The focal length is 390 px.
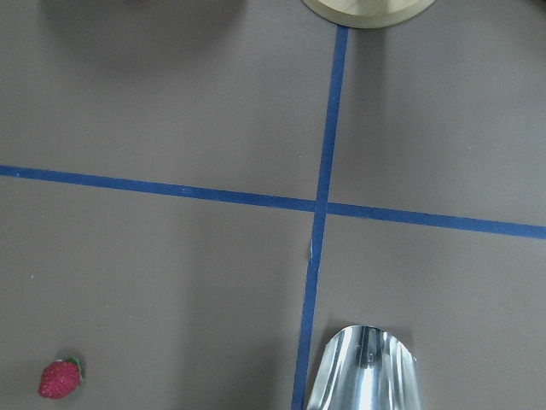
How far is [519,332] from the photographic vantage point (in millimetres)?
317

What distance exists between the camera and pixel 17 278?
1.218 ft

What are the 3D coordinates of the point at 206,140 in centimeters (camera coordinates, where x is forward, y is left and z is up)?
(35.4, 6.0, 5.7)

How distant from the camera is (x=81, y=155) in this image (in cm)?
36.8

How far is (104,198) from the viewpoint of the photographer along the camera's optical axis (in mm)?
364

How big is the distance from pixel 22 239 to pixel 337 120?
1.025 feet

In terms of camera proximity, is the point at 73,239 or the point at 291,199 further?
the point at 73,239

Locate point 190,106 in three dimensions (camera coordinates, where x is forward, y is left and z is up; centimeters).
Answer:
(35.7, 7.6, 8.8)

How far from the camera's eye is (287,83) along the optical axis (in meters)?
0.347

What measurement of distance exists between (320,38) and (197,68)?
0.370 feet

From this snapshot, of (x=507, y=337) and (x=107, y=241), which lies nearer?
(x=507, y=337)

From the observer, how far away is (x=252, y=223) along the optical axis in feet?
1.136

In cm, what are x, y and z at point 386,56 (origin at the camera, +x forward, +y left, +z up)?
(33.8, -9.7, 12.6)

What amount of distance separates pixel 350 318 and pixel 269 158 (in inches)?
6.03

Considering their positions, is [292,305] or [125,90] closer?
[292,305]

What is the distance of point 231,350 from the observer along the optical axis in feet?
1.128

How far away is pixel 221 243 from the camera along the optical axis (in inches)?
13.73

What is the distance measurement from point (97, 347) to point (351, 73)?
0.334m

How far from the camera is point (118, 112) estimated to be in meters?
0.365

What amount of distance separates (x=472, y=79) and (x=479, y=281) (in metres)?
0.168
